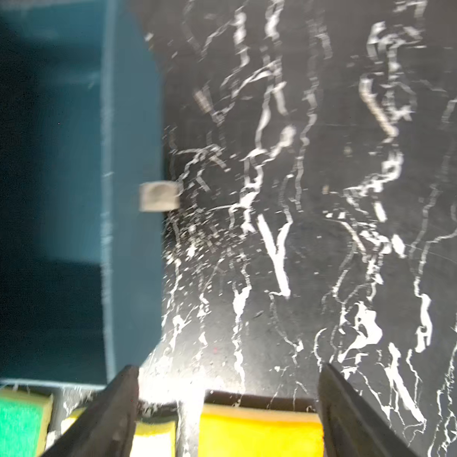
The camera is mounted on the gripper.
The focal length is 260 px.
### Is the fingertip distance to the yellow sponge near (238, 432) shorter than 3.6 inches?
no

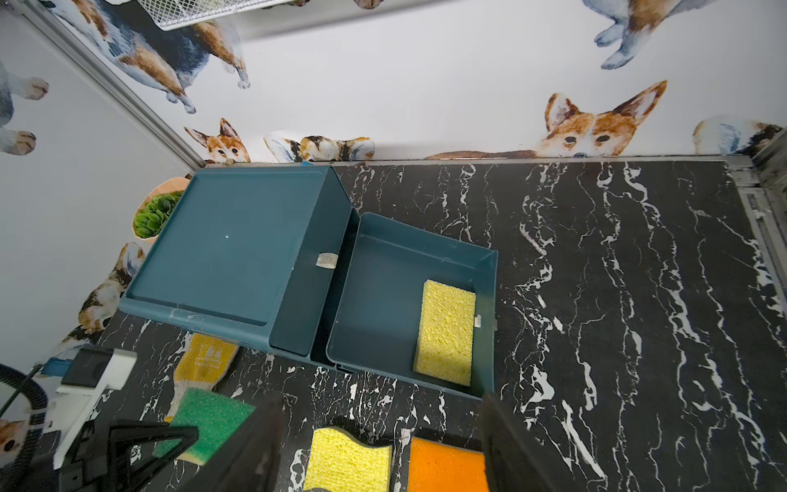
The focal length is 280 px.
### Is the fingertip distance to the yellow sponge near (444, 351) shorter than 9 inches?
no

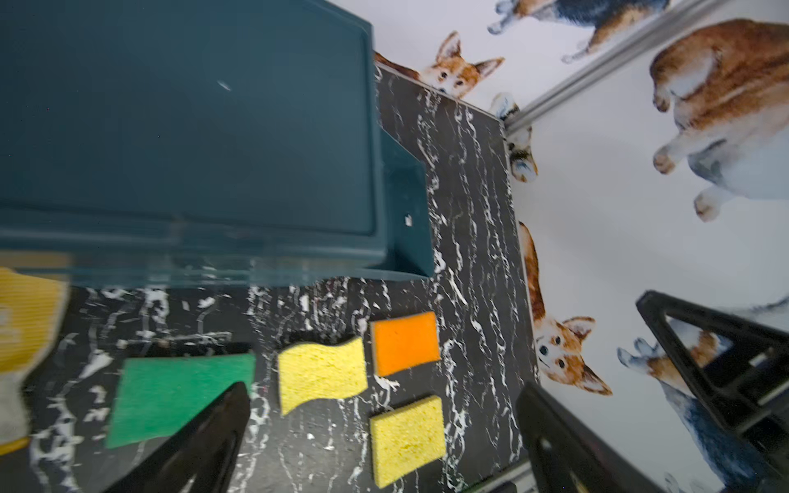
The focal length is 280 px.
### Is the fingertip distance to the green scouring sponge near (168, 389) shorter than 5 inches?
no

